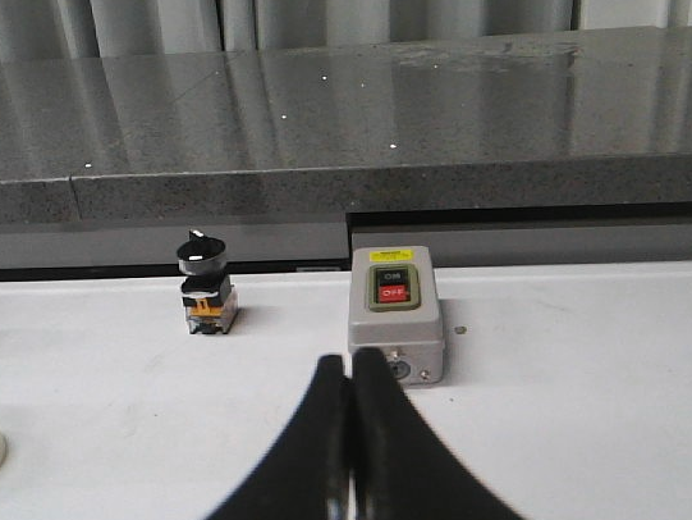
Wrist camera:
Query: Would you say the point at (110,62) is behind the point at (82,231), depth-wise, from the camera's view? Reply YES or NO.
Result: YES.
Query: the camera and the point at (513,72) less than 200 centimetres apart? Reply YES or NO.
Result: YES.
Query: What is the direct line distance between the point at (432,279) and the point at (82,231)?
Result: 31.3 centimetres.
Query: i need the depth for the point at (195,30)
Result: 102.6 centimetres.
